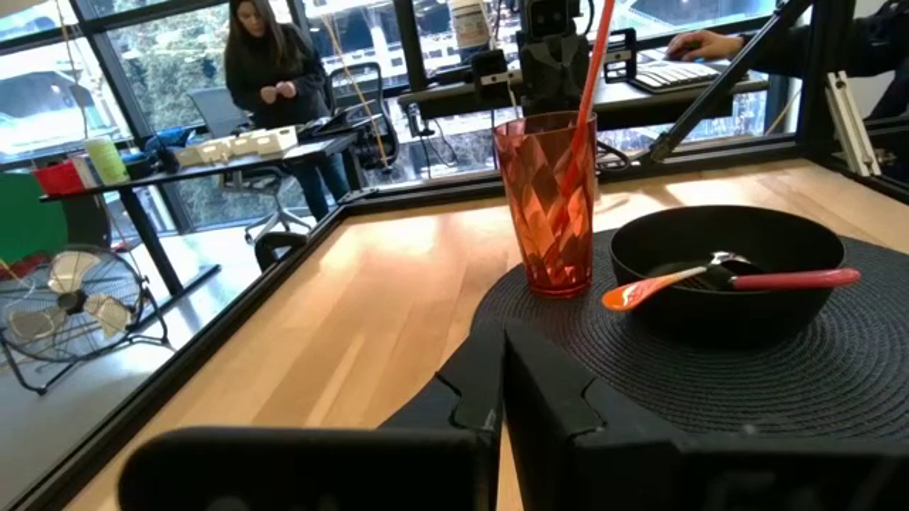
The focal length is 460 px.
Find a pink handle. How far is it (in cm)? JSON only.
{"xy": [828, 277], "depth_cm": 26.2}
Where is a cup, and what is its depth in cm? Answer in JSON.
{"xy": [547, 175], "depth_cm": 39.7}
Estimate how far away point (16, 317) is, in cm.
221.1
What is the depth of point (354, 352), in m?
0.44
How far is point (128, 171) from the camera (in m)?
2.40
